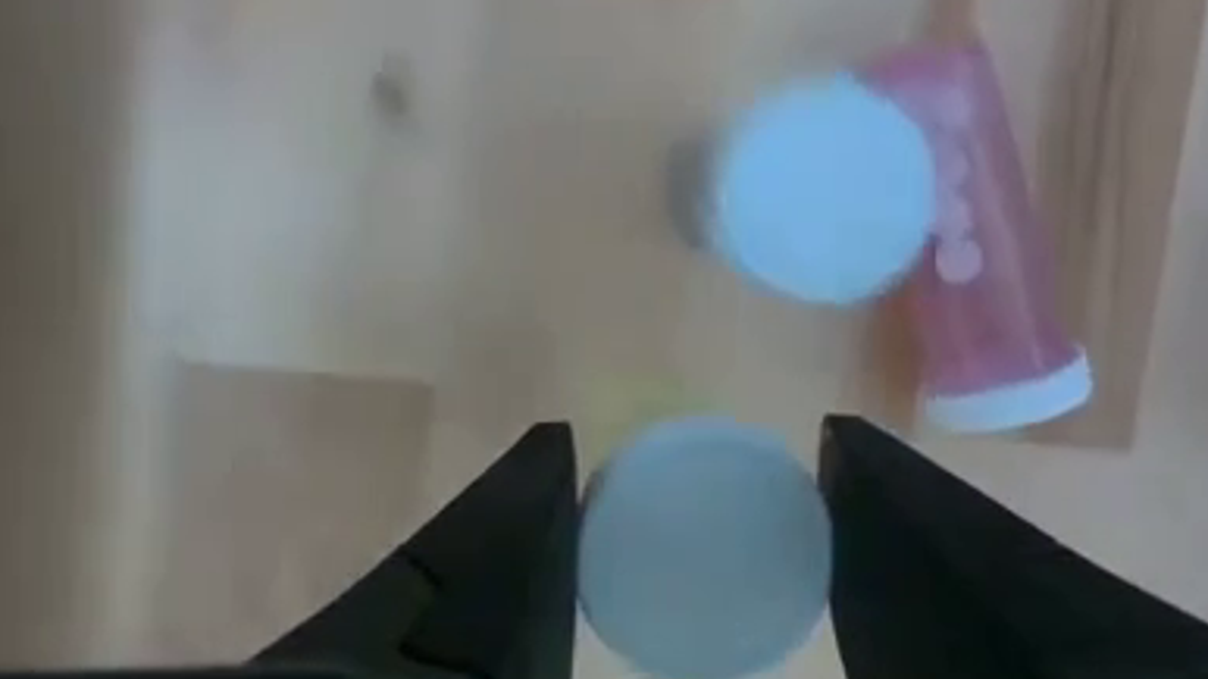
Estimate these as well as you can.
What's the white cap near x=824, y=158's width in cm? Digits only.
2.7
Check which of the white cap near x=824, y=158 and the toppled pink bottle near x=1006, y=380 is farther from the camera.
toppled pink bottle
